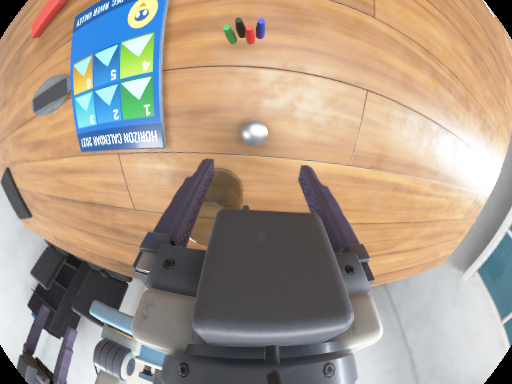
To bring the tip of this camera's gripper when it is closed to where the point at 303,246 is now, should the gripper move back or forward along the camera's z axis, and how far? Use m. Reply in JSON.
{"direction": "back", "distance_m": 0.127}

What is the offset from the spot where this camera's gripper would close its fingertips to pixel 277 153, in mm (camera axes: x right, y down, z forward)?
(34, -41, 119)

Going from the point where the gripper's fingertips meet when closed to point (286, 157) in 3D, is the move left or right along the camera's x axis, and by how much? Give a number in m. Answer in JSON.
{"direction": "right", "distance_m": 0.049}

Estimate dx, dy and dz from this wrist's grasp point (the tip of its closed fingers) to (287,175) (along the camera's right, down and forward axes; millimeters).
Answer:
(54, -7, 141)

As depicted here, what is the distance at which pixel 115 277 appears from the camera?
3.427ft

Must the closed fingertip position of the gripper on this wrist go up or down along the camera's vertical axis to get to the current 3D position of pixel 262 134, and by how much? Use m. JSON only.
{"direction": "up", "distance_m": 0.064}

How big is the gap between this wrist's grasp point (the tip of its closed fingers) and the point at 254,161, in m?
0.13

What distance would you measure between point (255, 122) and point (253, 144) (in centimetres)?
3.5

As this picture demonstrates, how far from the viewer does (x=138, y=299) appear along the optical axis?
1.78m

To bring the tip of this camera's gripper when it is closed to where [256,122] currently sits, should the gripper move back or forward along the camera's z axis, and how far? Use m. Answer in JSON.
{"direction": "forward", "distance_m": 0.082}

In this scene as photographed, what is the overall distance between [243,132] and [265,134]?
33 mm

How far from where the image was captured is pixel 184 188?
0.375 feet

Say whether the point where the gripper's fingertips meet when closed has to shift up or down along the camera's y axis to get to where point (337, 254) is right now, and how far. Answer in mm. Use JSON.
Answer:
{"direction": "down", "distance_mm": 47}

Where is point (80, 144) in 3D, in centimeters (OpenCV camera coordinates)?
(-38.3, -10.4, 24.8)

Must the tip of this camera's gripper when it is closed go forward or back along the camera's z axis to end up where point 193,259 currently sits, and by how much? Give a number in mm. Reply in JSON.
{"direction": "back", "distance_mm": 109}

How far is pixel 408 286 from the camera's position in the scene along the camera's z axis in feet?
5.43

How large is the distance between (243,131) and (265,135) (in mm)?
33

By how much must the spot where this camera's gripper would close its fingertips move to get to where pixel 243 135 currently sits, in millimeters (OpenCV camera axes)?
(-20, -63, 92)

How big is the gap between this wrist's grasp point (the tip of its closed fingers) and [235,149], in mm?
129

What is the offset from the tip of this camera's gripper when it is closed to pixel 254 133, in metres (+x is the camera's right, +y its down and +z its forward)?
(-0.003, -0.065, 0.089)
